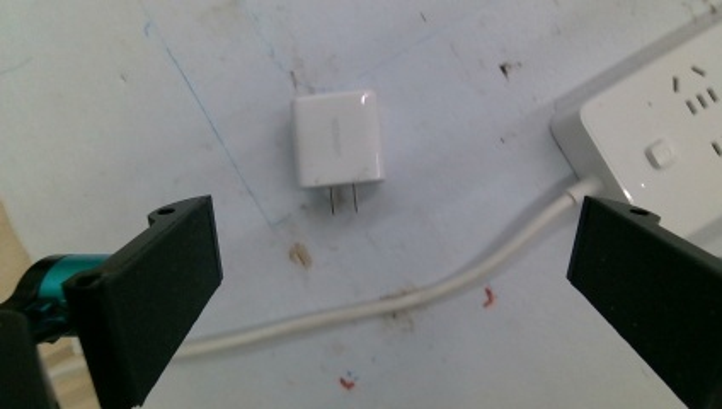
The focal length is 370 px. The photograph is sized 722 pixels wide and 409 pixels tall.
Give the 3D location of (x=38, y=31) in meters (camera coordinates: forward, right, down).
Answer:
(0.224, -0.196, -0.105)

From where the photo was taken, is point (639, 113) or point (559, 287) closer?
point (639, 113)

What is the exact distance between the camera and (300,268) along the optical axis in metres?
0.214

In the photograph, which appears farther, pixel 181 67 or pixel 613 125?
pixel 181 67

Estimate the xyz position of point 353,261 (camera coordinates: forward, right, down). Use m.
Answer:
(0.214, -0.003, 0.034)

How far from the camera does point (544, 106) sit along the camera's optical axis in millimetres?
219

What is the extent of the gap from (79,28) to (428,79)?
215 mm

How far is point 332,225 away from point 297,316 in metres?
0.056

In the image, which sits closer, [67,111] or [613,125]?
[613,125]

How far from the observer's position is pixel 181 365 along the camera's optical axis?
21.1 cm

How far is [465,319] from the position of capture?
212 millimetres

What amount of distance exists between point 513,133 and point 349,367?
16.6 centimetres

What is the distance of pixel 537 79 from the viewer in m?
0.221

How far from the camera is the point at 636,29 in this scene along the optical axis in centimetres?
22.5

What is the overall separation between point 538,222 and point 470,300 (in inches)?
2.30

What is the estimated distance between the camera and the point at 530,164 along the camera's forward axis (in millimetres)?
217

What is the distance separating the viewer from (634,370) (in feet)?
0.690
